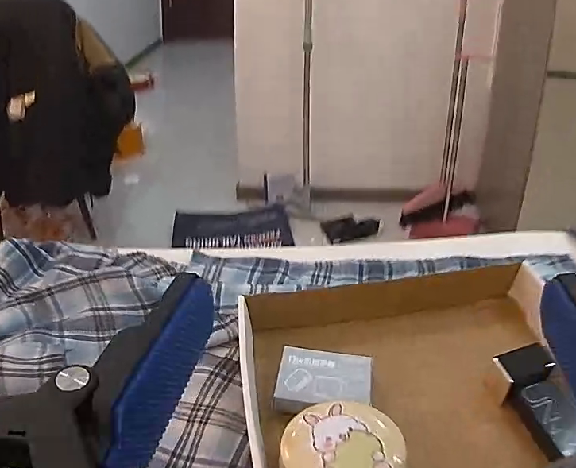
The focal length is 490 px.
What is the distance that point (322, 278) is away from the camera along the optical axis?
44.2 cm

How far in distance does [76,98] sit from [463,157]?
138.7 centimetres

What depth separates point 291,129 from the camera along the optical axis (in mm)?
1776

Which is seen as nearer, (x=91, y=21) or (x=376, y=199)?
(x=376, y=199)

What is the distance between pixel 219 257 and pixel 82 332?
161mm

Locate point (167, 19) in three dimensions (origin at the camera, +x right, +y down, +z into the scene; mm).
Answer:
(-1170, -1889, 4070)

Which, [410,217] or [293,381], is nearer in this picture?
[293,381]

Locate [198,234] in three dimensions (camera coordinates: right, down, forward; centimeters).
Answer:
(-32.3, 0.9, 173.9)

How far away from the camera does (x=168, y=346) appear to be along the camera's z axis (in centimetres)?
9.1

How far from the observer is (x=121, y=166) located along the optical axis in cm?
221.2

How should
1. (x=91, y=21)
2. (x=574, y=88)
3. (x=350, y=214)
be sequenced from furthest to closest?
(x=91, y=21), (x=350, y=214), (x=574, y=88)

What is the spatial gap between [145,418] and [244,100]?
1737mm

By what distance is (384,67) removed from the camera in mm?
1601

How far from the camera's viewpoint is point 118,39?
10.839 feet

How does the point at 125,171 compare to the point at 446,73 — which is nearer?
the point at 446,73

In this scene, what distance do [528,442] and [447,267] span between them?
0.20 metres

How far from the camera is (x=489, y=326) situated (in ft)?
1.24

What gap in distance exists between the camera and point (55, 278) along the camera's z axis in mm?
397

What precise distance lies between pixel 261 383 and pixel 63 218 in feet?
5.28

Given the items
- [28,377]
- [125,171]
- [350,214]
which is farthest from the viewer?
[125,171]

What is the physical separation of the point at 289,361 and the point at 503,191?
1.40 m

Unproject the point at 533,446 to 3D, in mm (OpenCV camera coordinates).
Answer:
(157, 153, 282)

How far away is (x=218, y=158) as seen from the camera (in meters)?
2.26
